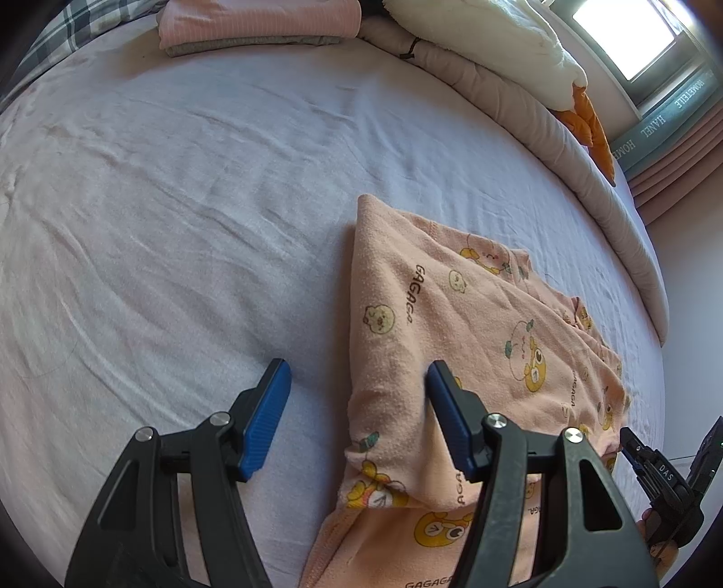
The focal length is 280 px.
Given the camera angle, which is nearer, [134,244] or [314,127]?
[134,244]

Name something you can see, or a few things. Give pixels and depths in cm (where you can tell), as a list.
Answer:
- small peach garment [452, 316]: 13.3 cm
- plaid pillow [81, 27]
- window [628, 32]
- folded pink garment [257, 22]

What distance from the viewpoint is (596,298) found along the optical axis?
0.276m

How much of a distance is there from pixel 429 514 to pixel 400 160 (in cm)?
23.0

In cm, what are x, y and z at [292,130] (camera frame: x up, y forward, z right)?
(11.4, 16.4, -4.9)

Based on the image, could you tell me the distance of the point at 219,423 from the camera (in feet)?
0.230

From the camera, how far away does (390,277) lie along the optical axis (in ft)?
0.391

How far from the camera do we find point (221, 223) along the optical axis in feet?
0.397

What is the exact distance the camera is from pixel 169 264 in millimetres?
104

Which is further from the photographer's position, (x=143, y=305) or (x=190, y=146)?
(x=190, y=146)

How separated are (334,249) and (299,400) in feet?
0.250

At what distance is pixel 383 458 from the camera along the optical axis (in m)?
0.083

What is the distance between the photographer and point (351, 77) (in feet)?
0.754

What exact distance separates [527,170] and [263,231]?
1.212 feet

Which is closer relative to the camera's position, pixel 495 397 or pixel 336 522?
pixel 336 522

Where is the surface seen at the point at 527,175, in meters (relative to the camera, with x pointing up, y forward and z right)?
(0.167, 0.309, 0.229)

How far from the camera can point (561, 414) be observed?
0.496 ft

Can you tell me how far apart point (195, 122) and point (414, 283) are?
6.96 inches
